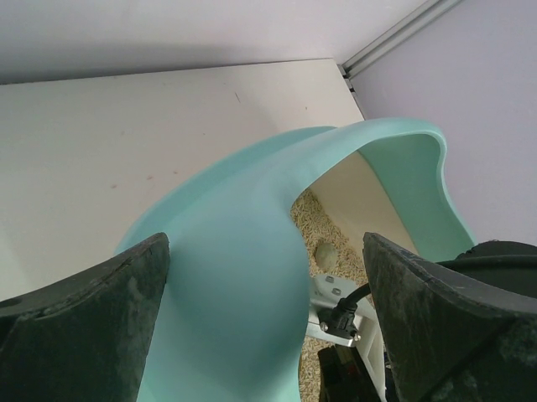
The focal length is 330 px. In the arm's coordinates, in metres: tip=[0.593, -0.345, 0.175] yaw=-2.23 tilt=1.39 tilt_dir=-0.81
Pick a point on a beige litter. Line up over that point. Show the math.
Beige litter: pixel (317, 229)
Going straight down, the gripper lands at: (266, 242)
Error right in the image: about 0.190 m
Error up in the image: about 0.094 m
Image right, in the arm's axes = (cos(yaw), sin(yaw)) = (cos(-2.23), sin(-2.23)) = (-0.612, -0.790)
Image up, in the arm's axes = (-sin(yaw), cos(yaw)) = (0.790, -0.612)
Move = error right * image right + error up * image up = 0.190 * (-0.612, -0.790) + 0.094 * (0.790, -0.612) = (-0.042, -0.208) m
Goal = tip + move = (0.593, -0.345) + (-0.042, -0.208) = (0.551, -0.553) m
Length of the move = sqrt((-0.042)^2 + (-0.208)^2) = 0.212 m
Lined up before moving (within 0.02 m)? 0.212 >= 0.02, so no
